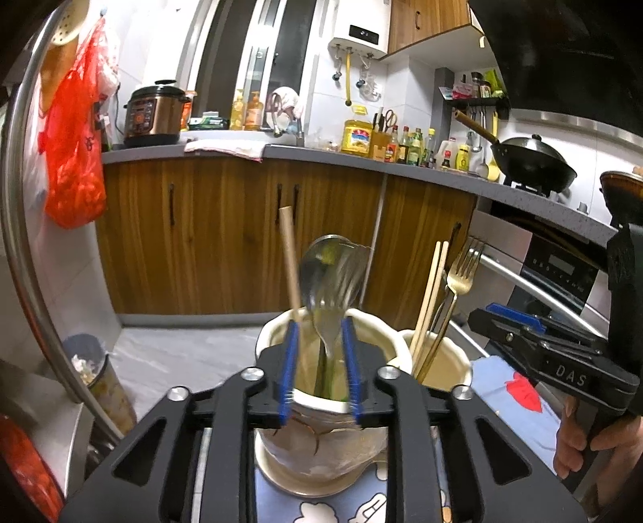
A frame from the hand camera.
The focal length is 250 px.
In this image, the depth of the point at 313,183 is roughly 0.912 m.
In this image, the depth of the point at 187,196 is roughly 0.778 m.
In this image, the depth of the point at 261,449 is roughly 0.168 m.
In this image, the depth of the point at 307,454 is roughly 0.106 m.
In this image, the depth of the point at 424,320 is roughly 0.205 m.
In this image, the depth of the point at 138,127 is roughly 0.642 m.
